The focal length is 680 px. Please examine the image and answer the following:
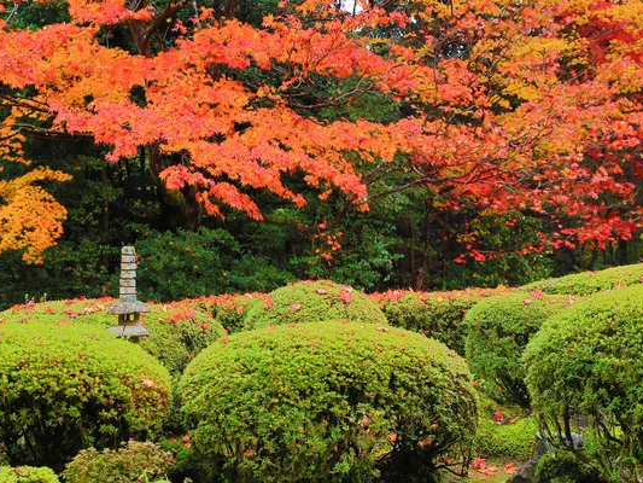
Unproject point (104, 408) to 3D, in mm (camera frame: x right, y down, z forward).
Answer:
(-1130, 869, 3489)

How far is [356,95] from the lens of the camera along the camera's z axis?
1133 centimetres

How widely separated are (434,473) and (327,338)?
1205 millimetres

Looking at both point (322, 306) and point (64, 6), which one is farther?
point (64, 6)

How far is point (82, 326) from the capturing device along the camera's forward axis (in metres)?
4.40

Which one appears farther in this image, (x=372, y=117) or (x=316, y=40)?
(x=372, y=117)

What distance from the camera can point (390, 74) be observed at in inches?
414

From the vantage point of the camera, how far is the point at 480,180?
1163cm

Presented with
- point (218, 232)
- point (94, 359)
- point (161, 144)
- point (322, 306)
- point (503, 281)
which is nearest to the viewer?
point (94, 359)

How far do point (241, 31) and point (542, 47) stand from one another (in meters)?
5.76

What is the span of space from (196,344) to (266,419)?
2.05 meters

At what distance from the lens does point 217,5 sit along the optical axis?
1196cm

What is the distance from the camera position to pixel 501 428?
5.71m

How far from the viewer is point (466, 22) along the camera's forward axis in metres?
11.5

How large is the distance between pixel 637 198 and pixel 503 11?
231 inches

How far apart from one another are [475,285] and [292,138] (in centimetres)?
584

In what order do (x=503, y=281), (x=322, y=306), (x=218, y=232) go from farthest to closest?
(x=503, y=281), (x=218, y=232), (x=322, y=306)

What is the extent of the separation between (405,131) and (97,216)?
5348 millimetres

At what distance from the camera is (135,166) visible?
41.5ft

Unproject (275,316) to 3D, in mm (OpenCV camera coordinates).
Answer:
(-391, 642, 5739)

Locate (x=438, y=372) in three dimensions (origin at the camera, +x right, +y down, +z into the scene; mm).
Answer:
(643, 720, 3730)

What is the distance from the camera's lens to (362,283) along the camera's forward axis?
39.1 feet

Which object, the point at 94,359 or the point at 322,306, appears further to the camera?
the point at 322,306
